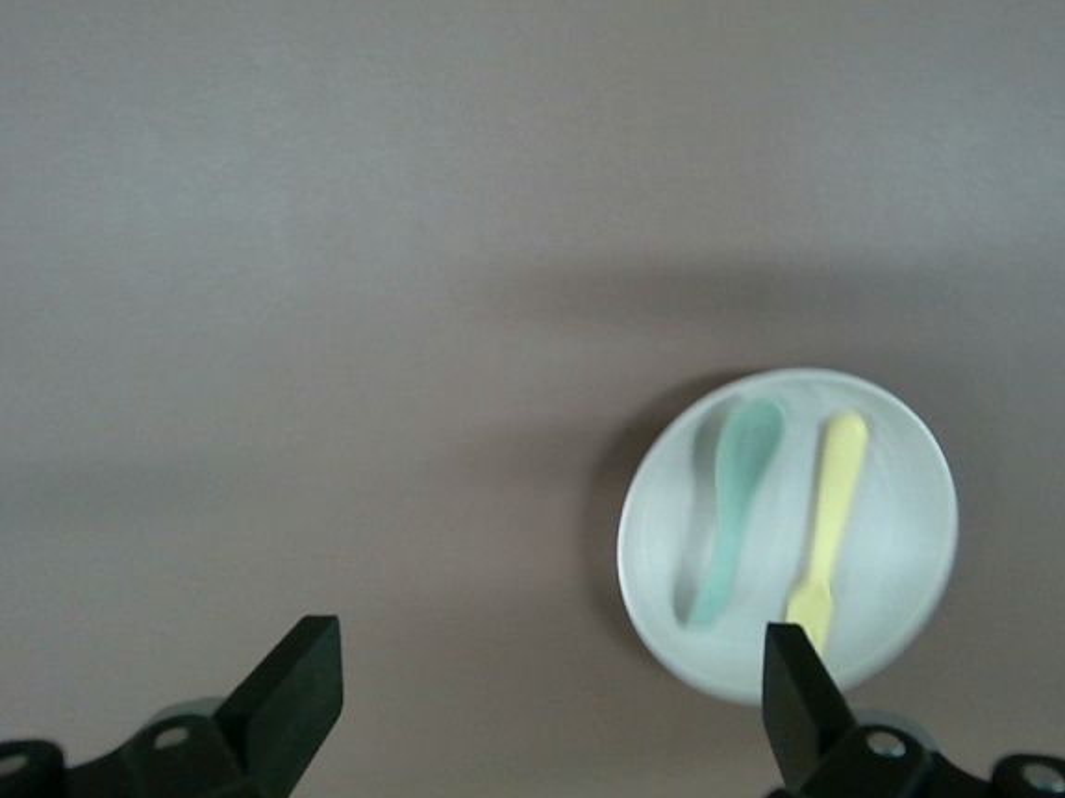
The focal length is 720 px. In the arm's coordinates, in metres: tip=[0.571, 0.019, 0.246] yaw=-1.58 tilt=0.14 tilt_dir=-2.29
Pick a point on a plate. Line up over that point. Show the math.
Plate: at (895, 560)
Spot straight below the gripper: (534, 427)
Gap right in the image ≈ 0.216 m
Gap up in the image ≈ -0.092 m
Image right, in the arm's axes = (cos(yaw), sin(yaw)) = (cos(-1.58), sin(-1.58)) = (-0.009, -1.000)
Image up, in the arm's axes = (-sin(yaw), cos(yaw)) = (1.000, -0.009)
Move = gap right · image right + gap up · image up = 0.216 · (-0.009, -1.000) + (-0.092) · (1.000, -0.009) = (-0.094, -0.215) m
Goal = tip + move = (0.571, 0.019) + (-0.094, -0.215) = (0.477, -0.196) m
Distance to move = √((-0.094)² + (-0.215)²) = 0.235 m
Lined up already (within 0.02 m)? 0.235 ≥ 0.02, so no
